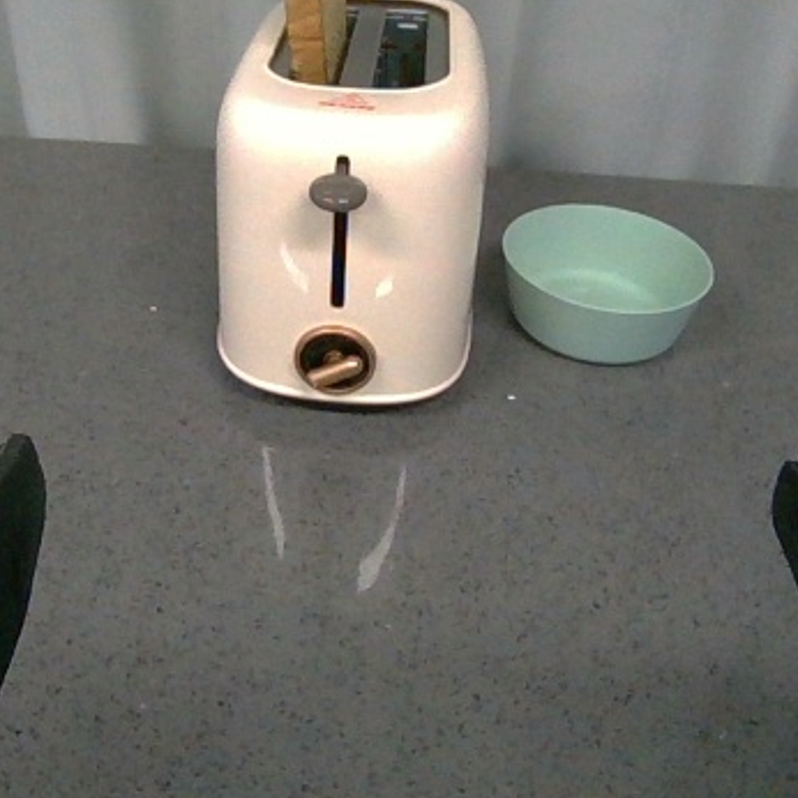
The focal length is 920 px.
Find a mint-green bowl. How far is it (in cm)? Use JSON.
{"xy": [605, 280], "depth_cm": 58.9}
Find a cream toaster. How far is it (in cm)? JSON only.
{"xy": [349, 176], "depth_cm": 38.8}
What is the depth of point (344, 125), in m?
0.391
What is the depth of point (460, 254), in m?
0.426
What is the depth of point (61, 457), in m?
0.445
